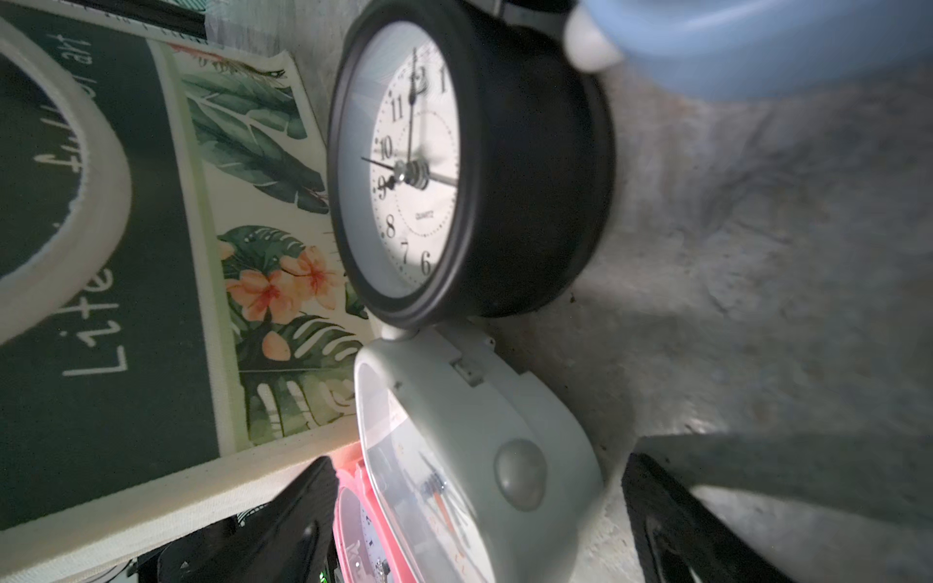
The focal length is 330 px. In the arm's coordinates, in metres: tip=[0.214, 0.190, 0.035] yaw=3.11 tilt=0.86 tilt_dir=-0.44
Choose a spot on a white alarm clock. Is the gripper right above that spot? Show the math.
White alarm clock: at (475, 443)
Where the gripper would land: (545, 429)
Error right in the image ≈ 0.007 m, ignoring height (the point only appears left of the landing spot because of the viewpoint)
Error up in the image ≈ 0.016 m, ignoring height (the point only appears below the landing spot because of the viewpoint)
Image right, in the arm's axes = (cos(yaw), sin(yaw)) = (cos(3.11), sin(3.11)) = (-1.000, 0.032)
Image up, in the arm's axes = (-sin(yaw), cos(yaw)) = (-0.032, -1.000)
Move = error right · image right + error up · image up = 0.007 · (-1.000, 0.032) + 0.016 · (-0.032, -1.000) = (-0.008, -0.016) m
New position = tip + move = (0.214, 0.190) + (-0.008, -0.016) = (0.206, 0.174) m
Length of the move = √((-0.008)² + (-0.016)²) = 0.018 m
Lined up (within 0.02 m)? 0.018 < 0.02, so yes
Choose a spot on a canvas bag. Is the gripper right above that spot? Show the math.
Canvas bag: at (263, 176)
Where the gripper would land: (545, 429)
Error right in the image ≈ -0.173 m
Error up in the image ≈ 0.096 m
Image right, in the arm's axes = (cos(yaw), sin(yaw)) = (cos(3.11), sin(3.11)) = (-1.000, 0.032)
Image up, in the arm's axes = (-sin(yaw), cos(yaw)) = (-0.032, -1.000)
Move = error right · image right + error up · image up = -0.173 · (-1.000, 0.032) + 0.096 · (-0.032, -1.000) = (0.170, -0.102) m
New position = tip + move = (0.214, 0.190) + (0.170, -0.102) = (0.384, 0.088) m
Length of the move = √(0.170² + (-0.102)²) = 0.198 m
Lined up (within 0.02 m)? 0.198 ≥ 0.02, so no
